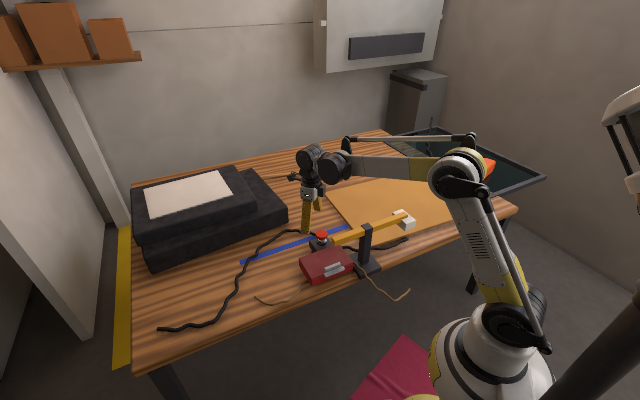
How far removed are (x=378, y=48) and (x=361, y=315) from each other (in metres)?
2.360

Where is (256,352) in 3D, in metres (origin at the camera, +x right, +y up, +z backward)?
(-0.398, -0.957, -1.902)

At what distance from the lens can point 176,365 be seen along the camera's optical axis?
1838mm

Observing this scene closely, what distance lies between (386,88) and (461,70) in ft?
2.854

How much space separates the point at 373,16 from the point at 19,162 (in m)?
2.797

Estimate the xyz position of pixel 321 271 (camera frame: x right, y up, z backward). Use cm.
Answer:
(0.7, -32.0, -135.5)

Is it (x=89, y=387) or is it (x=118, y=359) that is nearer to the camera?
(x=89, y=387)

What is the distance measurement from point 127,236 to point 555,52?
12.652 ft

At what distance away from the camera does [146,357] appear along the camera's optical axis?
1.098 metres

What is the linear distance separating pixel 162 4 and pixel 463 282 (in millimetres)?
3129

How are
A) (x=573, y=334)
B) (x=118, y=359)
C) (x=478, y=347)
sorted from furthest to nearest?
(x=573, y=334)
(x=118, y=359)
(x=478, y=347)

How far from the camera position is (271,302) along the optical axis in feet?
4.223

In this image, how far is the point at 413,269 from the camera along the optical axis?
245.4 centimetres

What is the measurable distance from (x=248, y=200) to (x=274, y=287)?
467 millimetres

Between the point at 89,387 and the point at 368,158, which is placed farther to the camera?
the point at 89,387

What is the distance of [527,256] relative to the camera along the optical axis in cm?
256.7

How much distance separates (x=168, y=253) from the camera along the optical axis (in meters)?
1.392

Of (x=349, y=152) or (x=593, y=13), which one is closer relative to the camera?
(x=349, y=152)

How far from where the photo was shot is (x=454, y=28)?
9.740ft

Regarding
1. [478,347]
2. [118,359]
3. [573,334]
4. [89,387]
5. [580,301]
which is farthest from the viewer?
[580,301]

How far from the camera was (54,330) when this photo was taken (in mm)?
2028

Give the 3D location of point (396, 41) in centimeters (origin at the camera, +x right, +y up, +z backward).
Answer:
(73.1, 151.4, -289.5)

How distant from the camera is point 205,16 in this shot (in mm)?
2455
